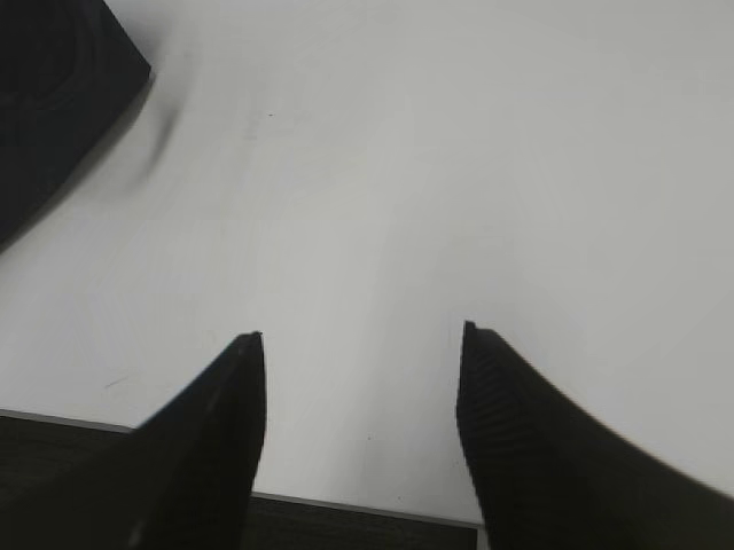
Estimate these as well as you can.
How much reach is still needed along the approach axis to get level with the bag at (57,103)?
29.7cm
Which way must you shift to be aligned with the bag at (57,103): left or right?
left
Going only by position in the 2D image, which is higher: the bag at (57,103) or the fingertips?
the bag at (57,103)
